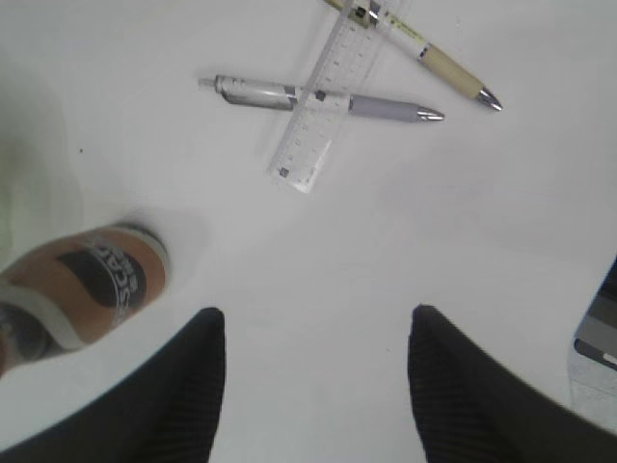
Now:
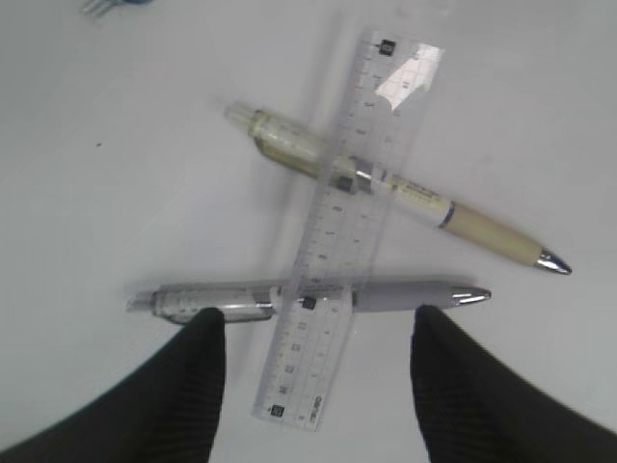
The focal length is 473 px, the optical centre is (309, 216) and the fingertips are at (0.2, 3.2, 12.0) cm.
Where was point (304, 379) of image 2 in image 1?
[306, 152]
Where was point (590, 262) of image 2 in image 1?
[515, 103]
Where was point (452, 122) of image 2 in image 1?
out of view
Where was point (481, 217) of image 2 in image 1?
[446, 58]
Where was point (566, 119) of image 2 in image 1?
out of view
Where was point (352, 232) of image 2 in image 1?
[358, 50]
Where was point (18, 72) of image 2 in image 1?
out of view
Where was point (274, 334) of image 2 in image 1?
[292, 116]
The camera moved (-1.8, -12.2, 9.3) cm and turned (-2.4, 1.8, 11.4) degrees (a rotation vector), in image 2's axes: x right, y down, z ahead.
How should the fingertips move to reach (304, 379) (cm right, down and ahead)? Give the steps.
In image 1: (306, 152)
Lens distortion: small
With the camera's turn undone = (306, 152) rotated by (2.4, -1.8, -11.4) degrees = (276, 135)
Parallax in y = 135 - 379 = -244 px
Pixels from centre = 135 - 216 = -81 px
Depth = (focal length * move down - pixels from centre * move ahead) / parallax = (473 * (-12.2) - (-81) * 9.3) / (-244) = (-5770.6 - (-753.3)) / (-244) = -5017.3 / (-244) = 20.6 cm
Right of the camera = (x - centre x) * depth / focal length = (304 - 309) * 20.6 / 473 = -0.2 cm
Down from the camera = (y - centre y) * depth / focal length = (379 - 216) * 20.6 / 473 = 7.1 cm
Offset = (right, down, depth) - fingertips = (-0.2, 7.1, 20.6) - (0.2, 3.2, 12.0) = (-0.4, 3.9, 8.6) cm
Would closing now pinch that exact spot? no
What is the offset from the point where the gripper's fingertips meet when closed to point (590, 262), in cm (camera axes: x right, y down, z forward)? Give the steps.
In image 1: (515, 103)
Lens distortion: small
With the camera's turn undone = (515, 103) rotated by (2.4, -1.8, -11.4) degrees = (472, 46)
Parallax in y = 46 - 262 = -216 px
Pixels from centre = 46 - 216 = -170 px
Depth = (focal length * move down - pixels from centre * move ahead) / parallax = (473 * (-12.2) - (-170) * 9.3) / (-216) = (-5770.6 - (-1581)) / (-216) = -4189.6 / (-216) = 19.4 cm
Right of the camera = (x - centre x) * depth / focal length = (590 - 309) * 19.4 / 473 = 11.5 cm
Down from the camera = (y - centre y) * depth / focal length = (262 - 216) * 19.4 / 473 = 1.9 cm
Offset = (right, down, depth) - fingertips = (11.5, 1.9, 19.4) - (0.2, 3.2, 12.0) = (11.3, -1.3, 7.4) cm
Would closing now pinch that exact spot? no
